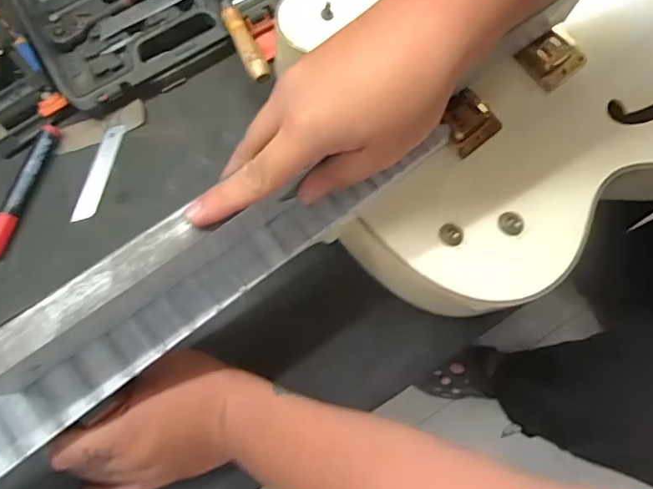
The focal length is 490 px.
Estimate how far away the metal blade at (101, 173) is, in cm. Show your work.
Endpoints: (119, 124), (81, 220)
True size ≈ 10.3 cm
Apparent size = sqrt((119 - 81)^2 + (220 - 124)^2) = 103 px
Depth = focal length * true size / apparent size = 490 * 10.3 / 103 = 49.0 cm
